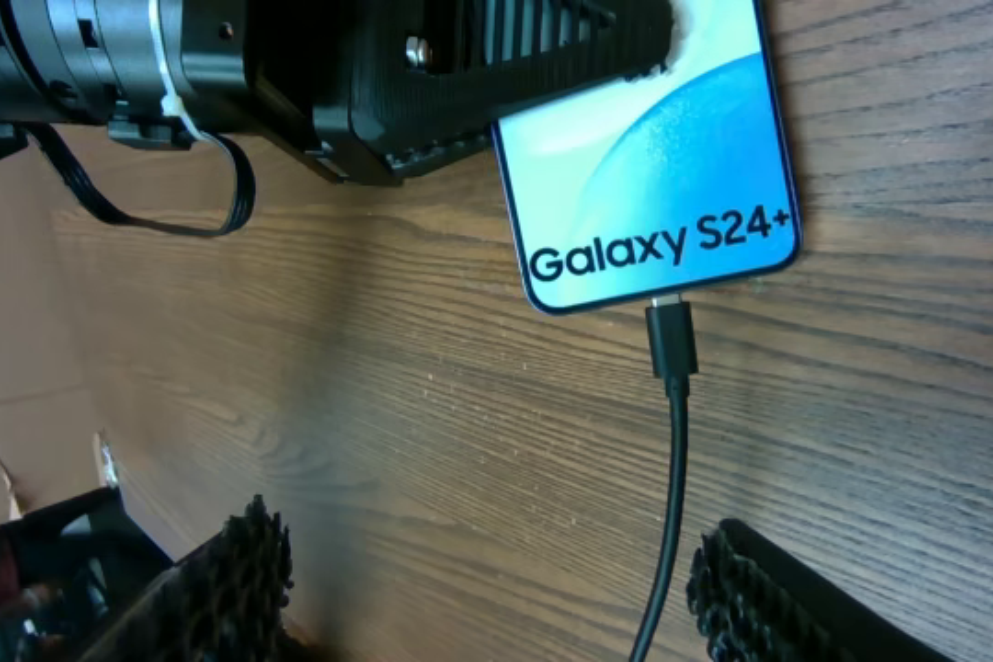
Question: How far the fingers are from the phone?
Answer: My estimate: 10.6 cm.

